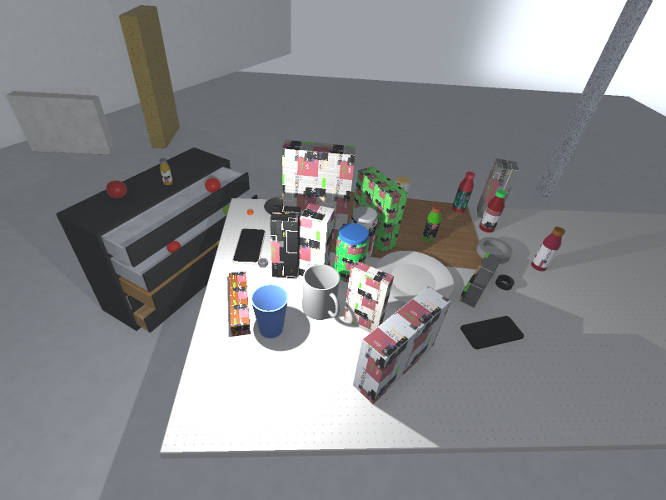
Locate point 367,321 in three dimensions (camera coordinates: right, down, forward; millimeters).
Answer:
(85, 174, 929)

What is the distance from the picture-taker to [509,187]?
4.222 feet

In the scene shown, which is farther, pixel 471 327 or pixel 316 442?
pixel 471 327

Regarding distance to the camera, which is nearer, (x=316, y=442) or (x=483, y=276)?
(x=316, y=442)

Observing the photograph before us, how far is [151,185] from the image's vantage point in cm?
176.5

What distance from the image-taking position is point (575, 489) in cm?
146.1

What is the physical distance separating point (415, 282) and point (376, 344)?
1.340ft

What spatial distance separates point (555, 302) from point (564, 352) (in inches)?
7.15

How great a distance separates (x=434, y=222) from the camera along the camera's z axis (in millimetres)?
1191

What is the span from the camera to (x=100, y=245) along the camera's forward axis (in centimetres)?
150.6

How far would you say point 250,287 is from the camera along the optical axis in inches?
40.83

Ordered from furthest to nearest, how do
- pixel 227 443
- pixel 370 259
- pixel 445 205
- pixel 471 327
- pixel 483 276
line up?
pixel 445 205, pixel 370 259, pixel 483 276, pixel 471 327, pixel 227 443

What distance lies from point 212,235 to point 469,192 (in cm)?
115.9

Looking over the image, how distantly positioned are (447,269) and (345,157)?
442 mm

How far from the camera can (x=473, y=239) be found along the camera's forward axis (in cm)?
127.2

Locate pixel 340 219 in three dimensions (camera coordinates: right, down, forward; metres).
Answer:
(0.022, -0.093, 1.165)

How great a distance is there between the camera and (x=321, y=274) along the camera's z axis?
984 mm
